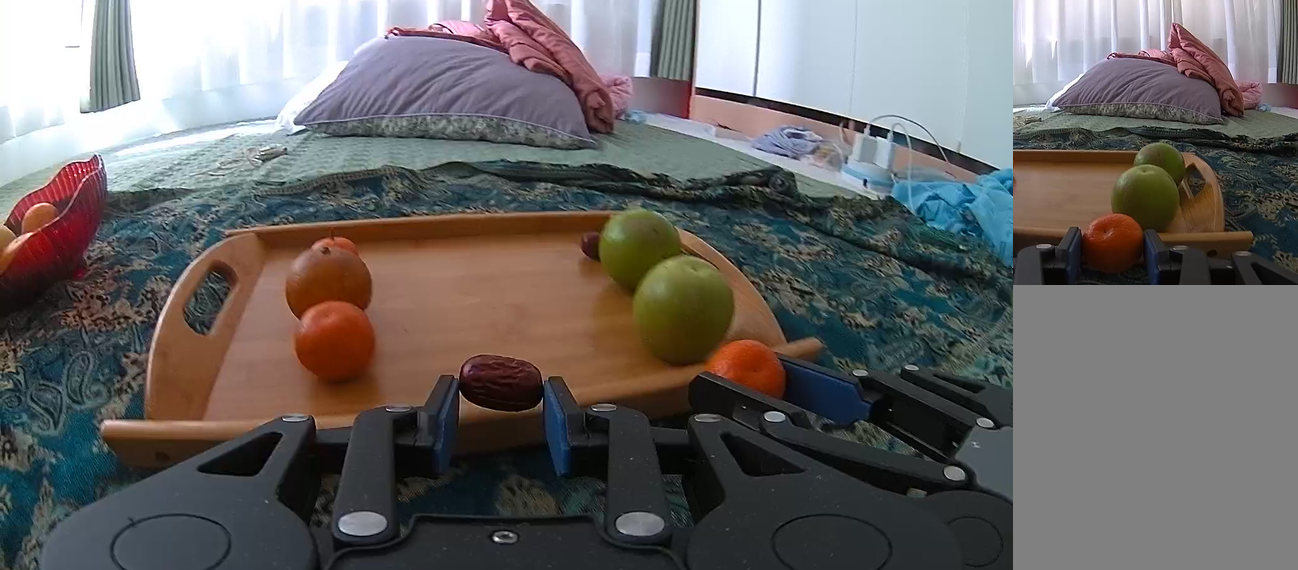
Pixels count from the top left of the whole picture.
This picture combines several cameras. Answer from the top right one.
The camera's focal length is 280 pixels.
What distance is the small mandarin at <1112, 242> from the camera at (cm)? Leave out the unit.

12.7

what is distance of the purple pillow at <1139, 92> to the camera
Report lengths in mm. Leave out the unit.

1047

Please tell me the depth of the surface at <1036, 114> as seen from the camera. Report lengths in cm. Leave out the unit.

120.4

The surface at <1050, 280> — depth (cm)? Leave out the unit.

8.5

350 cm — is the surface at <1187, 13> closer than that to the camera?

Yes

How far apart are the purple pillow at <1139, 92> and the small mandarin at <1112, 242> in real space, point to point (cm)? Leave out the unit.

94.9

